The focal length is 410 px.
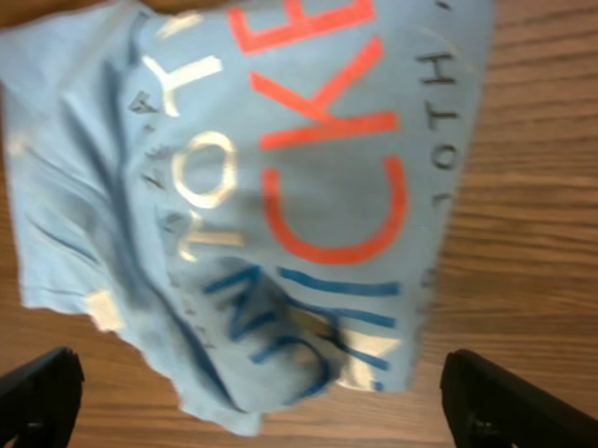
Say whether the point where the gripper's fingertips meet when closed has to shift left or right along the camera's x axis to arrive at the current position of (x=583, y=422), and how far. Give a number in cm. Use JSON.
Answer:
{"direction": "right", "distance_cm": 5.2}

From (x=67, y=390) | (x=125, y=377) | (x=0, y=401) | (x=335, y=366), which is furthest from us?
(x=125, y=377)

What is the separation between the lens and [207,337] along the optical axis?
0.195m

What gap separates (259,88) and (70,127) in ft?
0.348

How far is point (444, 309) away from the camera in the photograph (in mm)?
233

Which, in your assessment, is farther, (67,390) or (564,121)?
(564,121)

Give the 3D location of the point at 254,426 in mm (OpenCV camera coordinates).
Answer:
(-30, 136, 270)

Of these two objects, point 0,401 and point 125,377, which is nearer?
point 0,401

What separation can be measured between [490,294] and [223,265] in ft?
0.472

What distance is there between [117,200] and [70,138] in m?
0.040

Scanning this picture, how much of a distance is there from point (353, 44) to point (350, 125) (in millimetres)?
32

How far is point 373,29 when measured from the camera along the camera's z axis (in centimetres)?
16.6

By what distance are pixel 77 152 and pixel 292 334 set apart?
14.6cm

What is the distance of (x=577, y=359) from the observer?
228mm

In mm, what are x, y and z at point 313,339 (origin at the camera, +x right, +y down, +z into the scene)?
(6, 56, 197)

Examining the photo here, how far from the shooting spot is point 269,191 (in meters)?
0.182

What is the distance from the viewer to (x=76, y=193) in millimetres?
214

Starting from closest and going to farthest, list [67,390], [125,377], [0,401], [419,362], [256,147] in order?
[0,401], [67,390], [256,147], [419,362], [125,377]

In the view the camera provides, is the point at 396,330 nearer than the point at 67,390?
No

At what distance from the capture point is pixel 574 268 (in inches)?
8.50

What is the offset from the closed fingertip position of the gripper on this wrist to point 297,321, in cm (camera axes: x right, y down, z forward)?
(0.8, 1.3, 10.3)

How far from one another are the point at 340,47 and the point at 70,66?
0.147m

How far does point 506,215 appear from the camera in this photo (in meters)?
0.214

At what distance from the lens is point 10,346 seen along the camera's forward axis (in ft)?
0.997

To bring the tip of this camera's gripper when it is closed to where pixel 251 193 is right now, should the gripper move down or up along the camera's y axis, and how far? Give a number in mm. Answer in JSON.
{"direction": "up", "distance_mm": 48}

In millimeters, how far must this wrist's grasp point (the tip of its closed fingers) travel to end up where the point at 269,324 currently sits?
96

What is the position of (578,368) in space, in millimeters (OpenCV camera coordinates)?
(149, 78, 230)
